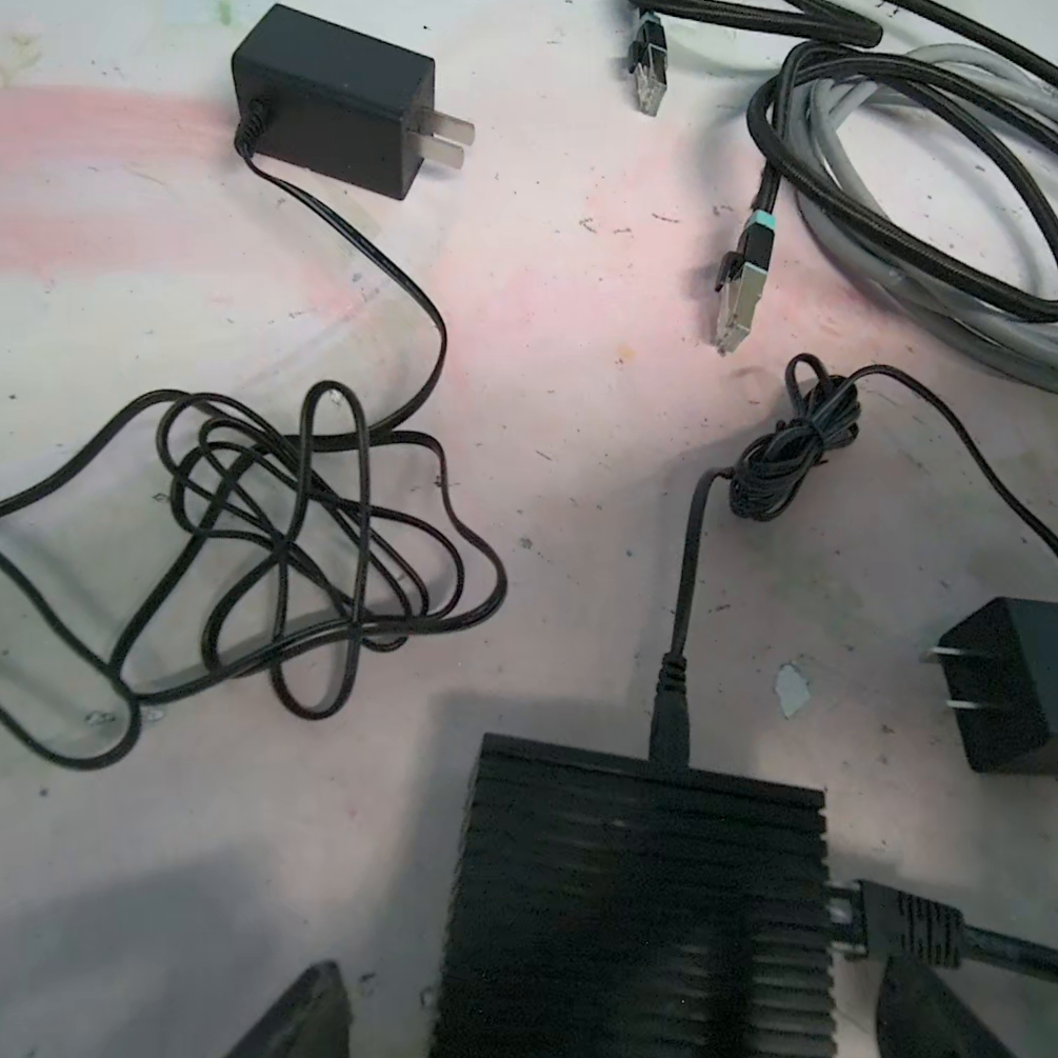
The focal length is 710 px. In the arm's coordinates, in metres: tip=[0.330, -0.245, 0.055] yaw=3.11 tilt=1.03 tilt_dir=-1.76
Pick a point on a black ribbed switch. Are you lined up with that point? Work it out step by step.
Black ribbed switch: pixel (631, 937)
Going straight down, the gripper lands at: (574, 995)
Error right in the picture ≈ 0.010 m
Error up in the picture ≈ 0.007 m
Picture right, in the arm's axes = (cos(yaw), sin(yaw)) = (cos(3.11), sin(3.11)) = (-1.000, 0.032)
Picture up, in the arm's axes = (-sin(yaw), cos(yaw)) = (-0.032, -1.000)
Move = error right × picture right + error up × picture up = 0.010 × (-1.000, 0.032) + 0.007 × (-0.032, -1.000) = (-0.010, -0.007) m
New position = tip + move = (0.330, -0.245) + (-0.010, -0.007) = (0.320, -0.252) m
Distance to move = √((-0.010)² + (-0.007)²) = 0.012 m
Lined up (within 0.02 m)? 0.012 < 0.02, so yes
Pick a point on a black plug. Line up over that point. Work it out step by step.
Black plug: pixel (899, 921)
Going straight down, the gripper lands at: (574, 995)
Error right in the picture ≈ 0.066 m
Error up in the picture ≈ 0.011 m
Picture right, in the arm's axes = (cos(yaw), sin(yaw)) = (cos(3.11), sin(3.11)) = (-1.000, 0.032)
Picture up, in the arm's axes = (-sin(yaw), cos(yaw)) = (-0.032, -1.000)
Move = error right × picture right + error up × picture up = 0.066 × (-1.000, 0.032) + 0.011 × (-0.032, -1.000) = (-0.066, -0.009) m
New position = tip + move = (0.330, -0.245) + (-0.066, -0.009) = (0.264, -0.254) m
Distance to move = √((-0.066)² + (-0.009)²) = 0.067 m
Lined up to begin with (within 0.02 m)? 0.067 ≥ 0.02, so no
